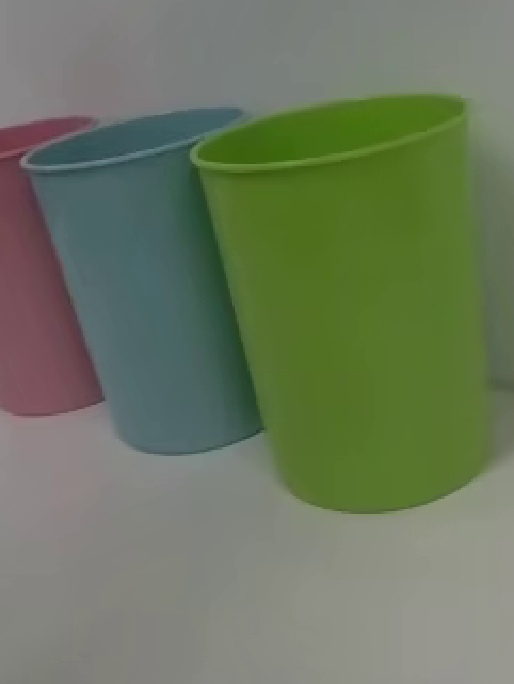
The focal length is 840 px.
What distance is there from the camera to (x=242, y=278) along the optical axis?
1.596ft

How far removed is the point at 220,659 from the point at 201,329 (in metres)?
0.229

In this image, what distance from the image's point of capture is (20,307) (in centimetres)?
67.7

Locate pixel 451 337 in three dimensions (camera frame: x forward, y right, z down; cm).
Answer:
(47.7, 11.1, -0.2)

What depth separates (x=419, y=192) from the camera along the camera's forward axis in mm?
431

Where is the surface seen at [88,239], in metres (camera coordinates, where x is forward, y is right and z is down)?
(0.553, -0.110, -0.067)

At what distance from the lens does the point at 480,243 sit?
1.868ft

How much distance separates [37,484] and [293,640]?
0.878 ft

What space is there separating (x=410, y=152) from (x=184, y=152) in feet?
0.521

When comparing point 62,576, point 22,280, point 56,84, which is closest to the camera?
point 62,576

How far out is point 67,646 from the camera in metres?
0.459

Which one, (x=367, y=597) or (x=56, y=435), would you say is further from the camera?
(x=56, y=435)

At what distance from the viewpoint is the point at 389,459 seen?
498 mm

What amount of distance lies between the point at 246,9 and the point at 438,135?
0.819 feet

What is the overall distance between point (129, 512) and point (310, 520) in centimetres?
12.9

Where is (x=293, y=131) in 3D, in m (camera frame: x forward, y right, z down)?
(0.565, 0.025, -0.142)

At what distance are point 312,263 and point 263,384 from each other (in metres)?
0.107

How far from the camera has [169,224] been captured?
53.8 centimetres

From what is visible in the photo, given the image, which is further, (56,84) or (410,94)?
(56,84)

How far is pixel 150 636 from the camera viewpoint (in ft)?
1.493

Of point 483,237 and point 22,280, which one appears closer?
point 483,237

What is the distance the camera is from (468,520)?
49.0 centimetres

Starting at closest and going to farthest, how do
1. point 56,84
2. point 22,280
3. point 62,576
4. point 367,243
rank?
point 367,243 < point 62,576 < point 22,280 < point 56,84
